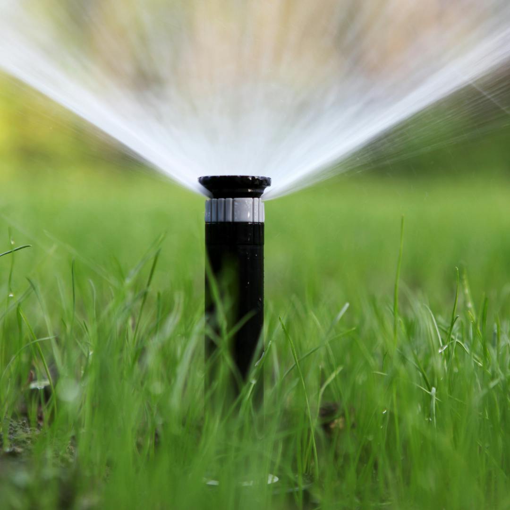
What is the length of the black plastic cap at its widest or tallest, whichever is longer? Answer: approximately 24 millimetres
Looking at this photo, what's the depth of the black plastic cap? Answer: approximately 328 millimetres
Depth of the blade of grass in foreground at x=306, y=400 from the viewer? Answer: approximately 319 millimetres
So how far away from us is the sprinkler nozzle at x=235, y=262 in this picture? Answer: approximately 332 millimetres
